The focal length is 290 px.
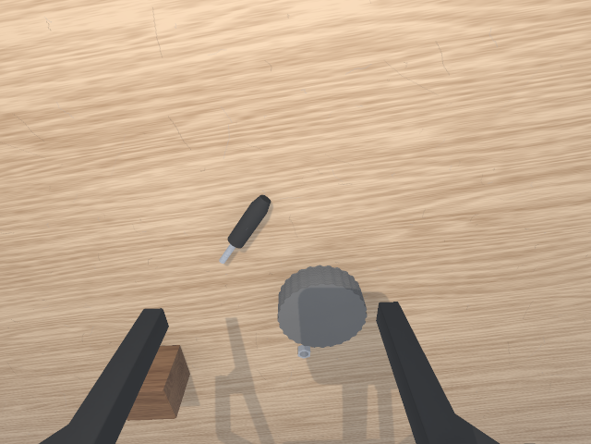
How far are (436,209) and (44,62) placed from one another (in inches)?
8.32

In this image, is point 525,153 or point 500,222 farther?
point 500,222

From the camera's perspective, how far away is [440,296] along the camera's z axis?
208 millimetres

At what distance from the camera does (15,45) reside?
0.427 feet

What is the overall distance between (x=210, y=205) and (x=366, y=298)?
0.406ft

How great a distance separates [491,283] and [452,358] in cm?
8.1

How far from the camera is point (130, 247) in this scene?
184 mm

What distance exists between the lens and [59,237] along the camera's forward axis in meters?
0.179

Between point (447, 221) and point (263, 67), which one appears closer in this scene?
point (263, 67)

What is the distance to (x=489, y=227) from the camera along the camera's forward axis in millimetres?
181

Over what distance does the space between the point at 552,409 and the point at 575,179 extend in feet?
0.827

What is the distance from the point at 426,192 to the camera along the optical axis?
16.9cm

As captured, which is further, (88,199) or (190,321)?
(190,321)

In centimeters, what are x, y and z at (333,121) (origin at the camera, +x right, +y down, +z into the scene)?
(1.9, -5.1, 14.8)

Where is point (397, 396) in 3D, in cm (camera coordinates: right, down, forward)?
(9.3, 15.9, 26.9)

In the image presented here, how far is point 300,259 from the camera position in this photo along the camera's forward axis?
0.624 feet

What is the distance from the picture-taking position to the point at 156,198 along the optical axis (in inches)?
6.59
